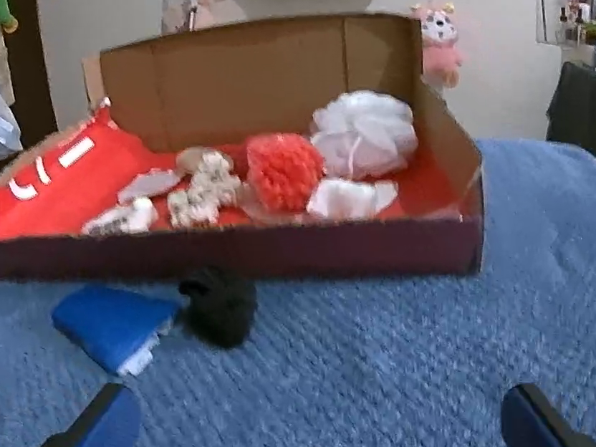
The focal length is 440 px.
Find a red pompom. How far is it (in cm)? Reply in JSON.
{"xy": [284, 175], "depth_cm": 29.8}
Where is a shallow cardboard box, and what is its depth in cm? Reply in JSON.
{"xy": [232, 259], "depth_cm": 24.1}
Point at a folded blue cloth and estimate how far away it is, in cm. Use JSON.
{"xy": [114, 324], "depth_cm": 21.2}
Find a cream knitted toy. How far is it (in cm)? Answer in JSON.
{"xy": [203, 191], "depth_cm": 30.8}
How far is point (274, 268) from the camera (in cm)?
24.6
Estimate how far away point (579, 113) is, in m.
1.031
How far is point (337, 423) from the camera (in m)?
0.168
